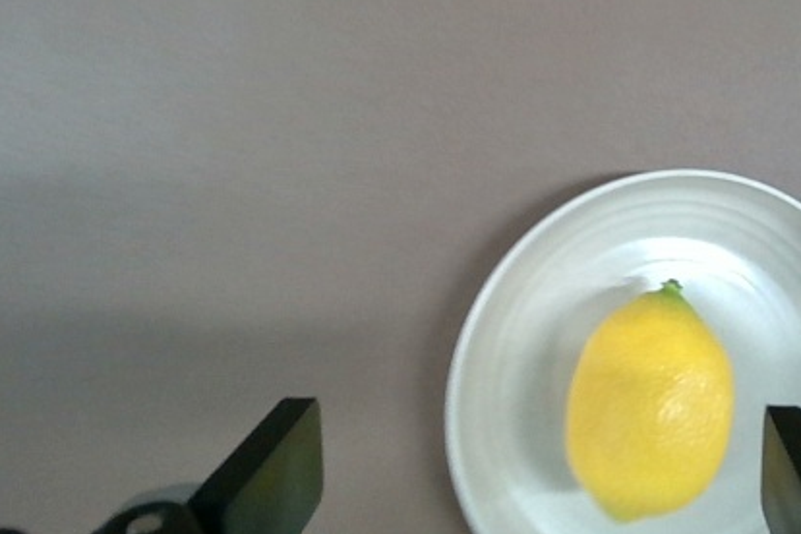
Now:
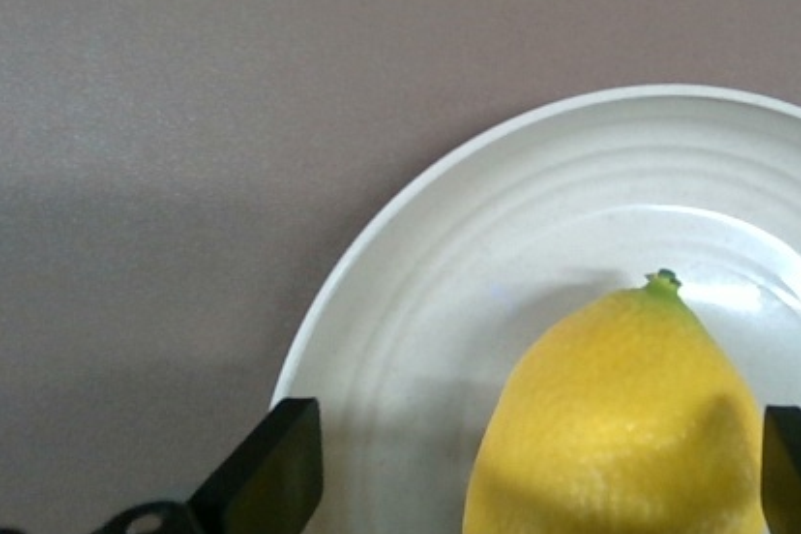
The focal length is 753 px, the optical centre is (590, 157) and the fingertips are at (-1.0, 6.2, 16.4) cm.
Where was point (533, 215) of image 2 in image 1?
[590, 247]
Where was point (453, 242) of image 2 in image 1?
[543, 265]
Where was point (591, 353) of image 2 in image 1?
[635, 330]
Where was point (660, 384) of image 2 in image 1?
[675, 346]
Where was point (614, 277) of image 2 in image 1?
[639, 281]
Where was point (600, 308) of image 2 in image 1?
[638, 304]
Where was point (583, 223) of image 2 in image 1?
[620, 250]
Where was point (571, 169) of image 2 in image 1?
[612, 217]
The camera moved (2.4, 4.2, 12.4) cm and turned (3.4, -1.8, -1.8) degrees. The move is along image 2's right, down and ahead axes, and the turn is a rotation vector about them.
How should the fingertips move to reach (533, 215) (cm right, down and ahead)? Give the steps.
In image 1: (590, 247)
Lens distortion: small
With the camera's turn undone = (590, 247) rotated by (-3.4, 1.8, 1.8) degrees = (610, 293)
Parallax in y = 293 - 215 = 78 px
Pixels from centre = 293 - 157 = 136 px
Depth = (focal length * move down - pixels from centre * move ahead) / parallax = (753 * 4.2 - 136 * 12.4) / 78 = (3162.6 - 1686.4) / 78 = 1476.2 / 78 = 18.9 cm
Right of the camera = (x - centre x) * depth / focal length = (533 - 590) * 18.9 / 753 = -1.4 cm
Down from the camera = (y - centre y) * depth / focal length = (215 - 157) * 18.9 / 753 = 1.5 cm
From the fingertips = (right, down, depth) - fingertips = (-1.4, 1.5, 18.9) - (-1.0, 6.2, 16.4) = (-0.4, -4.7, 2.5) cm
Between the fingers? no
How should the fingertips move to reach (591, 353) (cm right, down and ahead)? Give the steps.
In image 1: (635, 330)
Lens distortion: too large to triangulate
Estimated depth: about 15.2 cm
Right of the camera = (x - centre x) * depth / focal length = (591 - 590) * 15.2 / 753 = 0.0 cm
Down from the camera = (y - centre y) * depth / focal length = (353 - 157) * 15.2 / 753 = 4.0 cm
From the fingertips = (right, down, depth) - fingertips = (0.0, 4.0, 15.2) - (-1.0, 6.2, 16.4) = (1.0, -2.2, -1.2) cm
Between the fingers? no
